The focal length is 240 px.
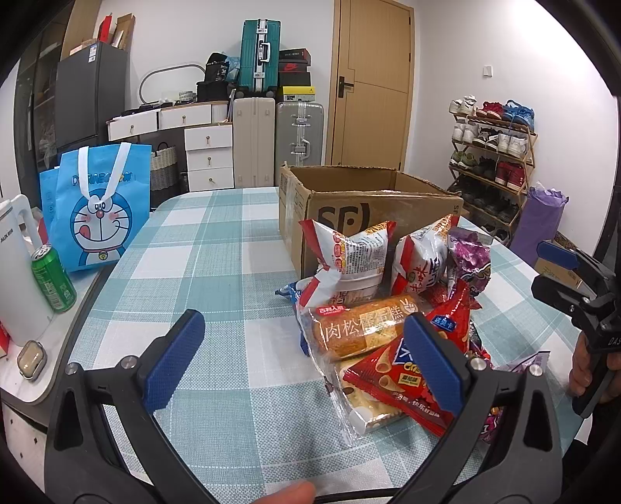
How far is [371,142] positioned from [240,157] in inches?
71.89

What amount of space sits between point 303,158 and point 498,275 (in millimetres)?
1808

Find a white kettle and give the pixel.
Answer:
[15,256]

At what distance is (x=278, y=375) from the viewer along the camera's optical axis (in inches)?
7.28

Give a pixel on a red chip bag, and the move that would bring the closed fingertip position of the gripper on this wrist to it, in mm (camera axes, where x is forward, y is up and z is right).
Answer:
[388,381], offset (6, -60, 58)

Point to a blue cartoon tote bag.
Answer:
[97, 209]

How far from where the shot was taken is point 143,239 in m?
0.365

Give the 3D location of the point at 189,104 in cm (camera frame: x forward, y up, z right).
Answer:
(149.0, 109.9, -89.4)

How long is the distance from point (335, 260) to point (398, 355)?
91 millimetres

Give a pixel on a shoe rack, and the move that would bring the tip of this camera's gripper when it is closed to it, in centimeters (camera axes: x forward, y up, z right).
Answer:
(493, 155), offset (122.3, 73.8, 150.1)

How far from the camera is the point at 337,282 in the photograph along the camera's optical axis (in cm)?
19.6

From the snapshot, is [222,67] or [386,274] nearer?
[386,274]

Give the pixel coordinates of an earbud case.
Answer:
(30, 358)

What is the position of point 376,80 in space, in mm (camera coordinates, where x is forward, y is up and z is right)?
(2380, 2052, 912)

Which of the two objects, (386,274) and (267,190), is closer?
(386,274)

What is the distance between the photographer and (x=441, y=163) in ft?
7.847

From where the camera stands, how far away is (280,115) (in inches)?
66.92

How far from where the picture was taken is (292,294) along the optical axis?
0.238 metres

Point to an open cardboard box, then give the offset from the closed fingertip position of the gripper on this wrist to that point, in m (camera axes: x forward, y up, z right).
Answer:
(369, 201), offset (0.109, 0.079, 0.068)

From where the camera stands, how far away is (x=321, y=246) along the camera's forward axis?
0.662 ft

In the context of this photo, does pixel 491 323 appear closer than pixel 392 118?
Yes

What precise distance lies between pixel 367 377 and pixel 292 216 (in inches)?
8.24

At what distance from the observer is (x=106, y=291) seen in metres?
0.242
